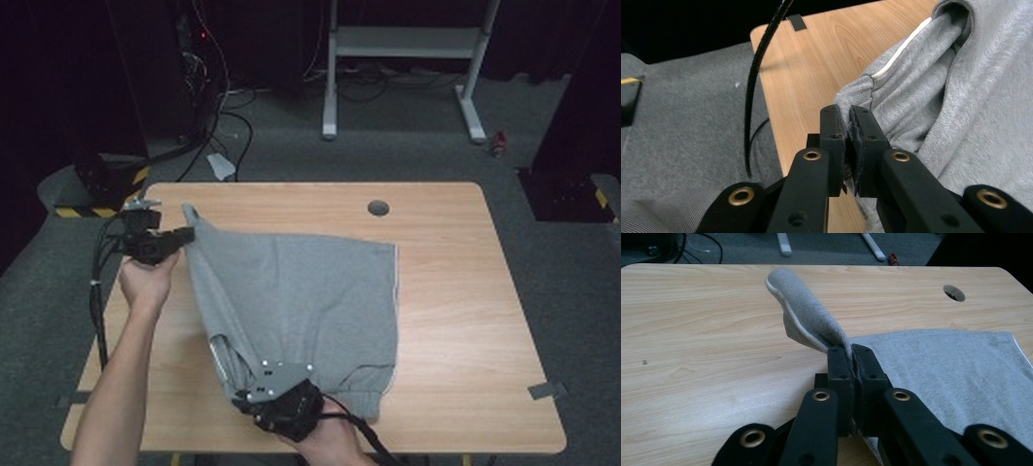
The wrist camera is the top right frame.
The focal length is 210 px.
the point at (903, 28) depth (inches) = 13.5
lens-to-point at (694, 119) distance (inches) = 40.2
3D distance between the point at (770, 107) and the point at (694, 119) (inches) = 37.7
the point at (879, 156) distance to camera (inches) = 3.0
3D dist the point at (963, 59) to the point at (642, 68) (inches) = 64.1
the point at (736, 90) distance from lens (inches) = 44.4
